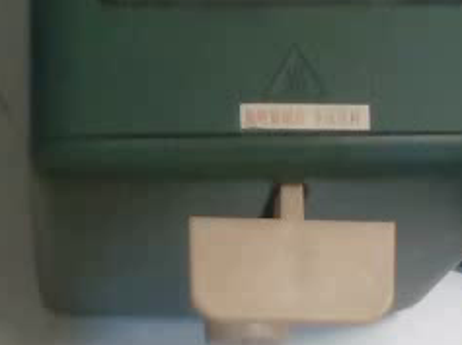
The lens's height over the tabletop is 41.2 centimetres.
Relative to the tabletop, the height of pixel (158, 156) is 15.5 centimetres.
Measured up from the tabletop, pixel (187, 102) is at 15.9 centimetres.
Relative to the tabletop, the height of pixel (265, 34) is 15.9 centimetres.
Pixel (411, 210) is 12.5 centimetres above the tabletop.
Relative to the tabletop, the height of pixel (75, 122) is 15.7 centimetres.
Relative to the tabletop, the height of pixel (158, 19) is 15.9 centimetres.
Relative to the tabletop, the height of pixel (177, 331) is 0.0 centimetres.
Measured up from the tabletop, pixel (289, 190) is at 14.5 centimetres.
